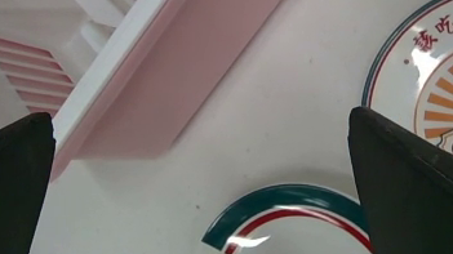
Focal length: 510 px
The gap from the gripper tips to the pink dish rack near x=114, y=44 is around sixteen centimetres.
